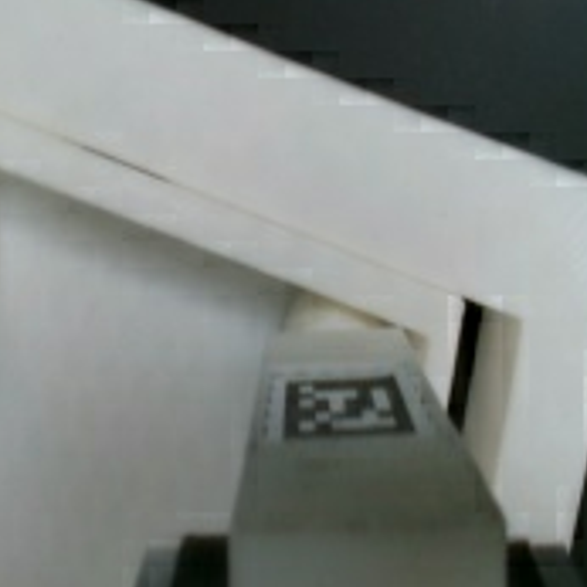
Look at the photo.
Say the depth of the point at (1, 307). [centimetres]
15.9 centimetres
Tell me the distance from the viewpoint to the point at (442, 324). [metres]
0.120 metres
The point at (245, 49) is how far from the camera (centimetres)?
11.6 centimetres
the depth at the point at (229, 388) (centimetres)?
15.6 centimetres
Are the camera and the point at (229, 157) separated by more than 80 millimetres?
yes
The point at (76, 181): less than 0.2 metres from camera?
yes
